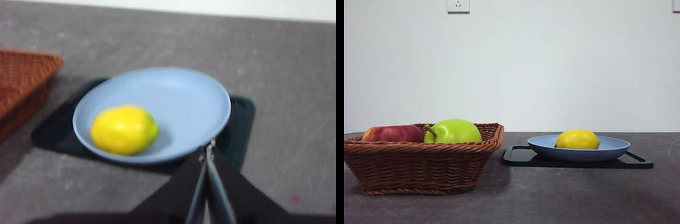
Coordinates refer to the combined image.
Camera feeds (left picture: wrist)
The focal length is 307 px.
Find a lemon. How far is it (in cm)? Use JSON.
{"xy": [124, 130], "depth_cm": 33.1}
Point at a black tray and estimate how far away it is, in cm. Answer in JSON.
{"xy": [242, 120], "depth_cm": 41.4}
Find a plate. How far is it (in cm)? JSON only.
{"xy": [188, 103], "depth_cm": 43.7}
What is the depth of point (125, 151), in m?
0.336
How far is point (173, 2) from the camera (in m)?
0.797
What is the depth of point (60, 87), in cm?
49.9
